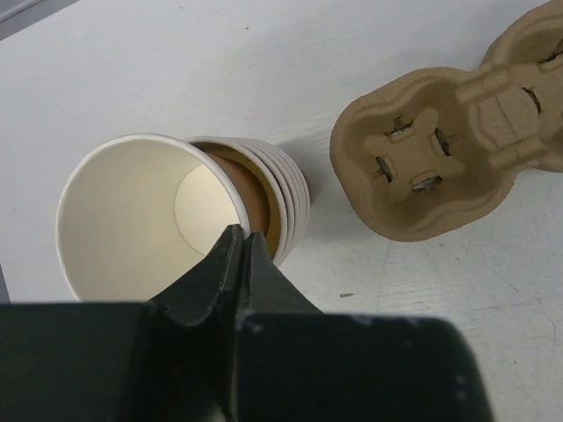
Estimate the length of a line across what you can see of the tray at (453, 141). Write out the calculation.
Actual size ≈ 8.8 cm
Edges: (445, 68), (508, 193)
Size in pixels = √((508 − 445)² + (193 − 68)²) = 140 px
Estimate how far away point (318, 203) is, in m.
0.338
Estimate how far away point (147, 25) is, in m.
0.378
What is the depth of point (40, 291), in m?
0.442
